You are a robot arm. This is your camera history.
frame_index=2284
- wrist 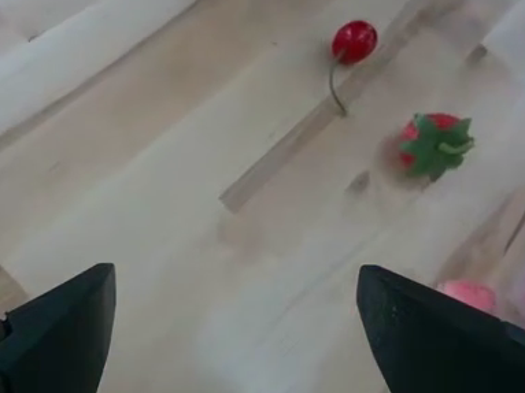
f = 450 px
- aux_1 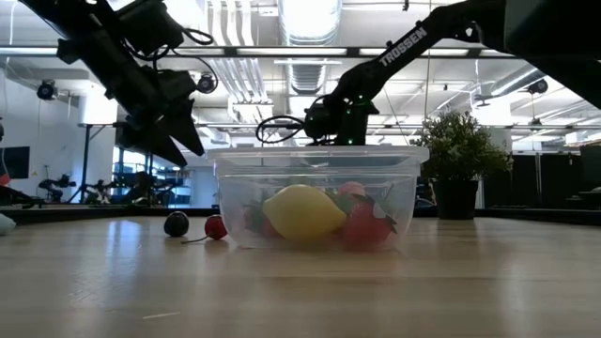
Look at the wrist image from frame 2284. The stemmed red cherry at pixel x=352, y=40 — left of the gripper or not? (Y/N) N.
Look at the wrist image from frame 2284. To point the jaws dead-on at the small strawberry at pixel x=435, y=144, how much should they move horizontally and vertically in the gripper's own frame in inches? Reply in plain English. 4.5 inches to the right and 0.3 inches up should do it.
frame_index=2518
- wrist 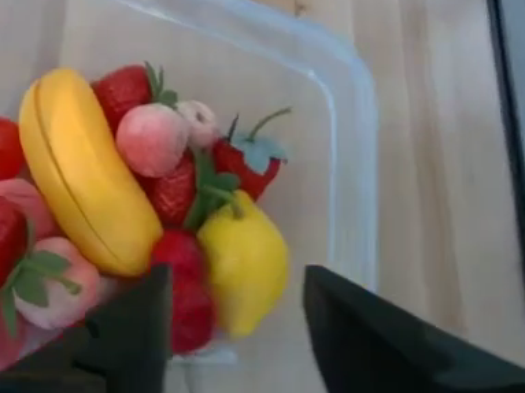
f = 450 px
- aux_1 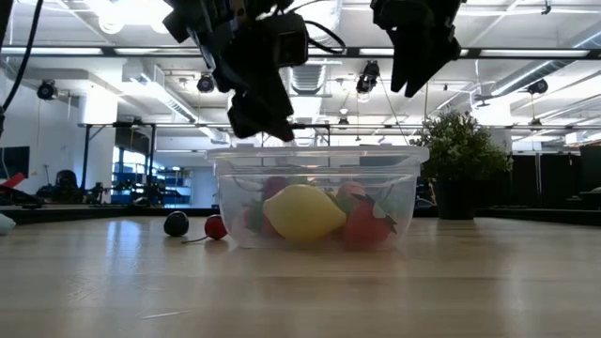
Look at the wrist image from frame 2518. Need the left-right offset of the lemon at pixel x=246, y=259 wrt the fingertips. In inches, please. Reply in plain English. Roughly 0.3 inches to the right.
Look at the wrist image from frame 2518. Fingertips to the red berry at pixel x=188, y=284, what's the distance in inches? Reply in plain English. The red berry at pixel x=188, y=284 is 2.1 inches away.
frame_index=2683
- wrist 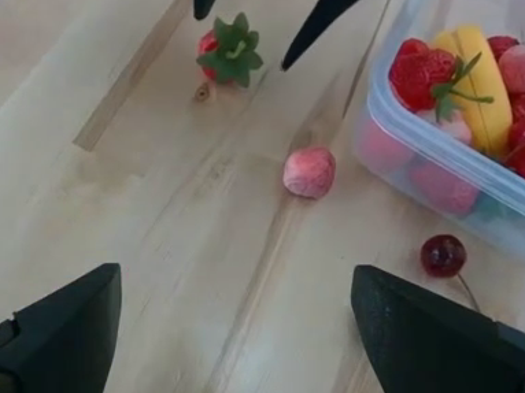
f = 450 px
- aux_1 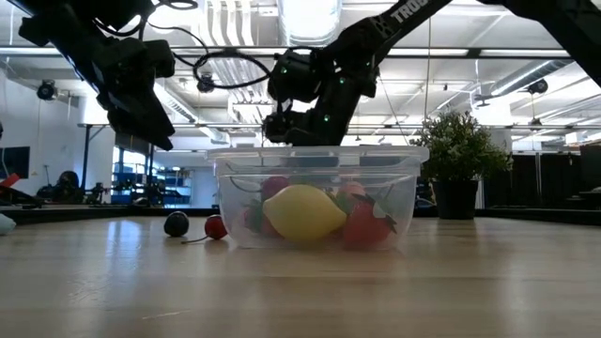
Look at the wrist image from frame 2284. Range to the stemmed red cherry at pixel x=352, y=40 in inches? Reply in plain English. Roughly 10.1 inches from the viewpoint.
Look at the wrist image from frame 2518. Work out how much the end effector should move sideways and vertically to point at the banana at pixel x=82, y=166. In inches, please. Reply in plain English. The move is 2.0 inches to the left and 0.6 inches up.
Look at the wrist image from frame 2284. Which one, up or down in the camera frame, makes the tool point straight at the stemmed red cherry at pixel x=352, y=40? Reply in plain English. It's up.
